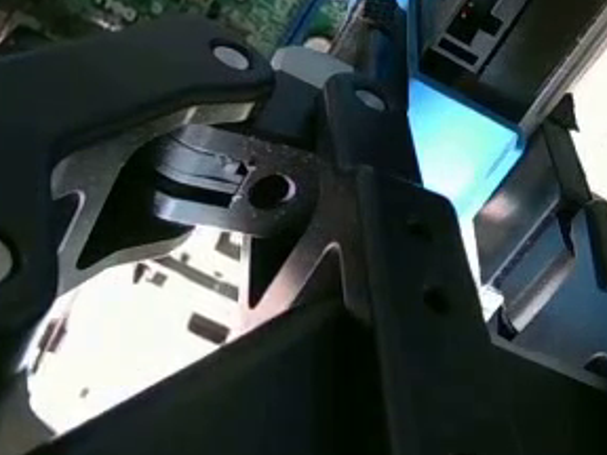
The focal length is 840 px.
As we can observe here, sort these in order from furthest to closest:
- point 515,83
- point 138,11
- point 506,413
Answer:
point 138,11 > point 515,83 > point 506,413

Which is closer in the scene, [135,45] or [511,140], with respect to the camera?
[135,45]

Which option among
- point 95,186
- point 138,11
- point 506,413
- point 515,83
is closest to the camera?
point 506,413

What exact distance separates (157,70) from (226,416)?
0.046m

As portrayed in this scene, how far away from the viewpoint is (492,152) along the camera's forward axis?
14.7 centimetres

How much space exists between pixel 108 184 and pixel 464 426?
0.050m

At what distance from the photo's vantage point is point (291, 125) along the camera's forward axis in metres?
0.113

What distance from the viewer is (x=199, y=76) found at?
10.2 cm

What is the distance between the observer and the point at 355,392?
7.6cm

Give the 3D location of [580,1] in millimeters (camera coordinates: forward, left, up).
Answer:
(131, -46, 37)

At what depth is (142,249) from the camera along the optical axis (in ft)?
0.356

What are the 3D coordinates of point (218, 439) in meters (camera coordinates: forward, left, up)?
(0.068, 0.006, -0.016)

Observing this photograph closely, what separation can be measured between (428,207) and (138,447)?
1.70 inches

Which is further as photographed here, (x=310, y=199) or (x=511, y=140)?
(x=511, y=140)

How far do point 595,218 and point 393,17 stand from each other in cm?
5.3

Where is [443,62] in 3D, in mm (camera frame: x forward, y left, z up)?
(143, -25, 29)

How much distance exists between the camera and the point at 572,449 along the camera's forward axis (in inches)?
3.21

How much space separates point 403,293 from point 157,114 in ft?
0.115

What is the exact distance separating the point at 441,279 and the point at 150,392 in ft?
0.101

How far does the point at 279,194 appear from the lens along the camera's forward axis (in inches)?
4.53

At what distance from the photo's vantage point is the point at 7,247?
0.073m

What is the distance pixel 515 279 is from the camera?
5.23 inches

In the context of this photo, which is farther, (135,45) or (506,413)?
(135,45)
